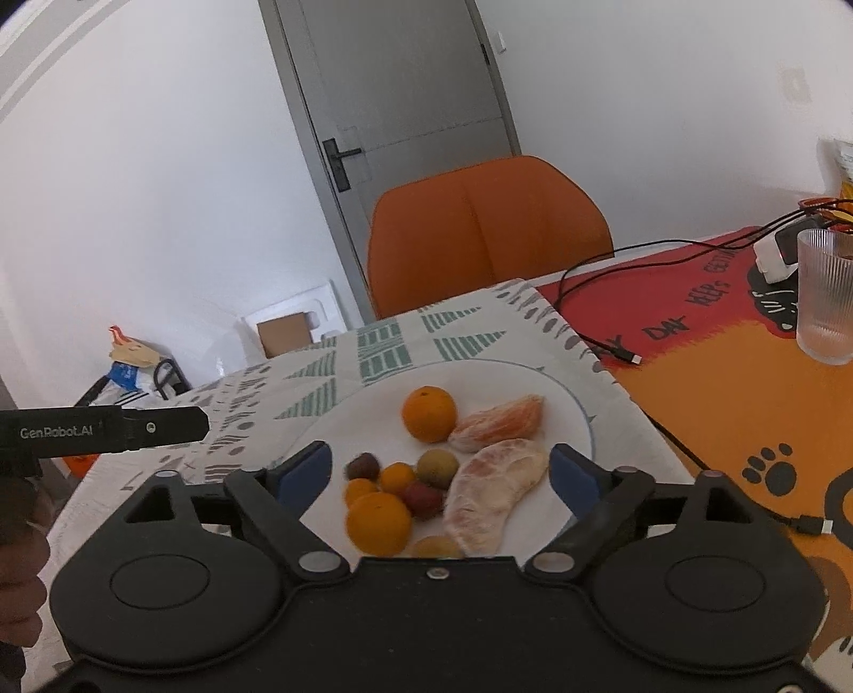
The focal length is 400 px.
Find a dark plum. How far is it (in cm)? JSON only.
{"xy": [362, 465], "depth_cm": 25.9}
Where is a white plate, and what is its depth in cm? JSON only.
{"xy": [566, 406], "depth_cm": 23.7}
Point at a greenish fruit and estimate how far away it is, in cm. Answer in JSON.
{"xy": [437, 468], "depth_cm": 23.8}
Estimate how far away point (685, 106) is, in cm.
57.9
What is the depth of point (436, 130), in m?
1.476
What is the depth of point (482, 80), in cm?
140.5
